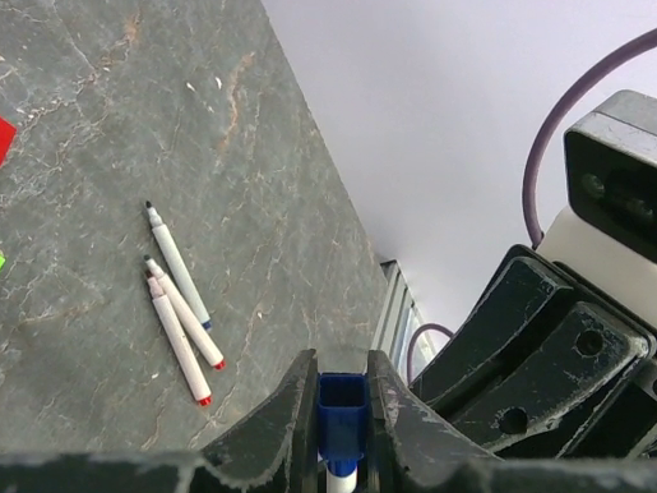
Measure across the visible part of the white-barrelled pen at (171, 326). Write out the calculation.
Physical size ≈ 8.3 cm
Endpoints: (150, 276), (206, 404)
Apparent size = √((206 - 150)² + (404 - 276)²) = 140 px
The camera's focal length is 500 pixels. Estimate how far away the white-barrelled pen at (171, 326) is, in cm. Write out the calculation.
Distance from the camera = focal length × physical size / apparent size = 500 × 8.3 / 140 = 29.6 cm
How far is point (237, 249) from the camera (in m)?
0.387
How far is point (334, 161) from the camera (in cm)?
68.0
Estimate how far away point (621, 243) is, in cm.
16.2
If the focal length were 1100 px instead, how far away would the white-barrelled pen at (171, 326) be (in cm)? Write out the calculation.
Distance from the camera = focal length × physical size / apparent size = 1100 × 8.3 / 140 = 65.2 cm
